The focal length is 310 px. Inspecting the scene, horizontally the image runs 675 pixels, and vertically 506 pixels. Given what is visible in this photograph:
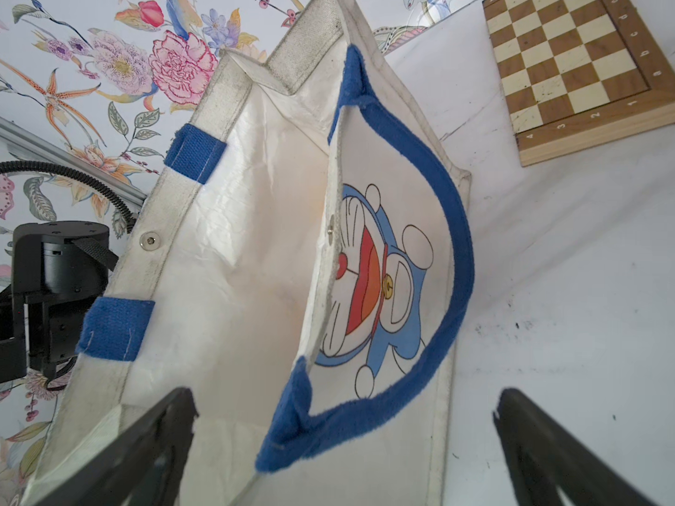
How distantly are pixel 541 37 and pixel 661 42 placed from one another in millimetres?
103

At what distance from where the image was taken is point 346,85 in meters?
0.15

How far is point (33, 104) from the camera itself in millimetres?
676

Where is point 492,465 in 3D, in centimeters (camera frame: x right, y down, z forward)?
(12.3, 15.6, 25.6)

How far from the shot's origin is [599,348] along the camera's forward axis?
0.24 metres

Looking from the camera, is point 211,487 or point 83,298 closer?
point 211,487

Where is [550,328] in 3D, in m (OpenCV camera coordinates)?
(0.178, 0.058, 0.262)

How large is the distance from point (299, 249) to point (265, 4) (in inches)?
16.47

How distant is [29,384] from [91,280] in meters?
0.63

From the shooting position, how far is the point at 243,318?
0.909 feet

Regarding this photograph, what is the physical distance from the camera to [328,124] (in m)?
0.25

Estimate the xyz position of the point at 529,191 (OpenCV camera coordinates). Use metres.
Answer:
(0.194, -0.059, 0.307)

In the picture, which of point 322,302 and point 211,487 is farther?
point 211,487

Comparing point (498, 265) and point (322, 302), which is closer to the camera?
point (322, 302)

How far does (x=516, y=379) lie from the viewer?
0.26 meters

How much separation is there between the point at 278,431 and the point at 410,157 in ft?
0.55

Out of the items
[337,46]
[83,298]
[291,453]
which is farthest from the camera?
[83,298]

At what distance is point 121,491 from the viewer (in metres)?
0.07

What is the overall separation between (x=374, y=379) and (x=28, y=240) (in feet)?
0.99

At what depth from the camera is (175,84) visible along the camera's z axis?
0.63 metres

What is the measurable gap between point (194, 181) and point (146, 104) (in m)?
0.56

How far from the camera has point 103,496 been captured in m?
0.07

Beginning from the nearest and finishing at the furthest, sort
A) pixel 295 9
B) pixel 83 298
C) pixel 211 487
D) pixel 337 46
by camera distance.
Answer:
pixel 211 487
pixel 337 46
pixel 83 298
pixel 295 9
